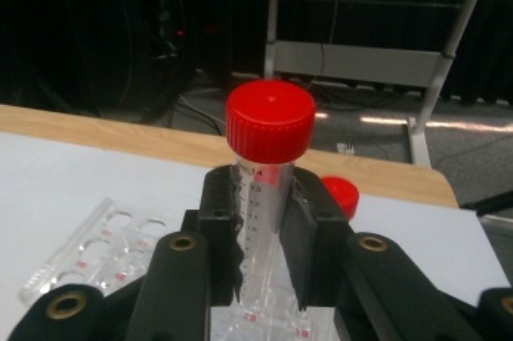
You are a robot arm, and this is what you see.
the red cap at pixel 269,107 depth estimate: 6.4 centimetres
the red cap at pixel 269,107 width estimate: 1.7 centimetres
